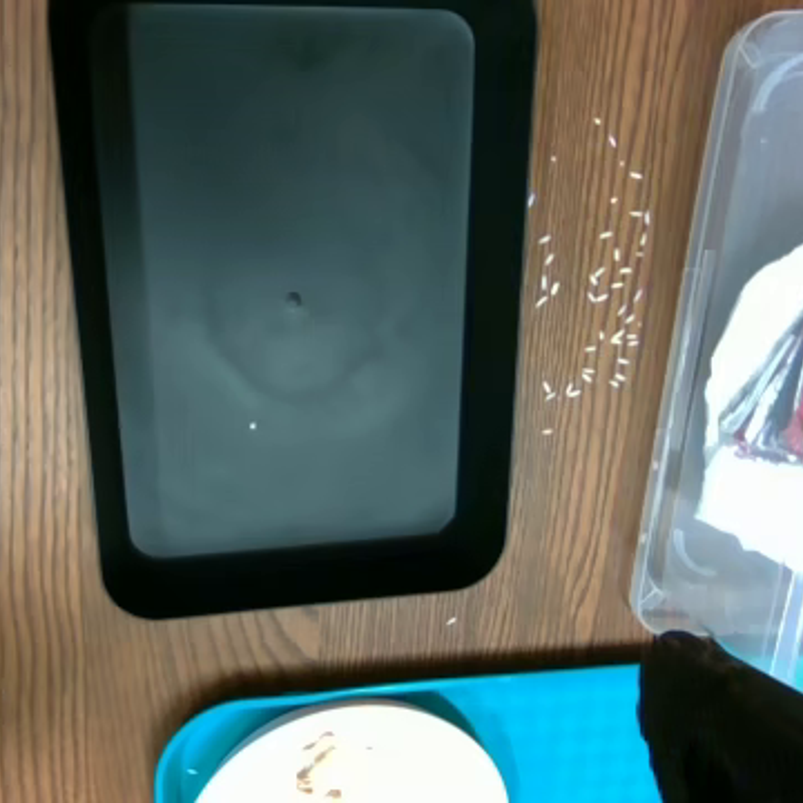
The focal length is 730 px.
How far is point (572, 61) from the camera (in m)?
0.33
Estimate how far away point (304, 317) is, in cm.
33.8
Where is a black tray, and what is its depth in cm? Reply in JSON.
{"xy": [293, 134], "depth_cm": 31.6}
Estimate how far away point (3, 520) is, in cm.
34.0
